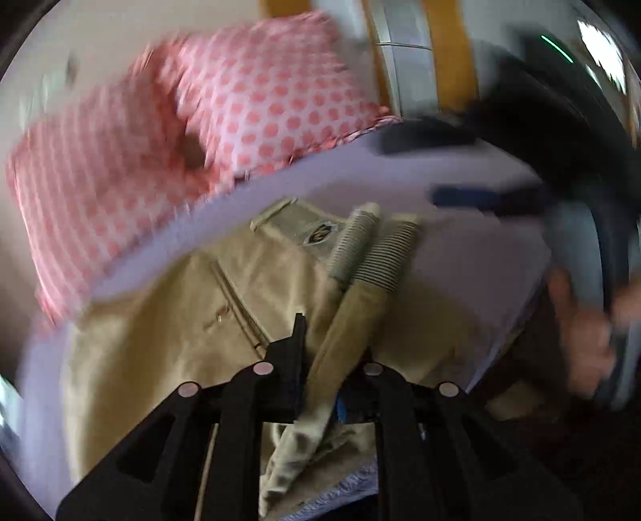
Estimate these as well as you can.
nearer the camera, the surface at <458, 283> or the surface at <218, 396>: the surface at <218, 396>
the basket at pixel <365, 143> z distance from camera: not in frame
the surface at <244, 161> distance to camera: 41.8 centimeters
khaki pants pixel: <168, 320>
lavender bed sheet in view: yep
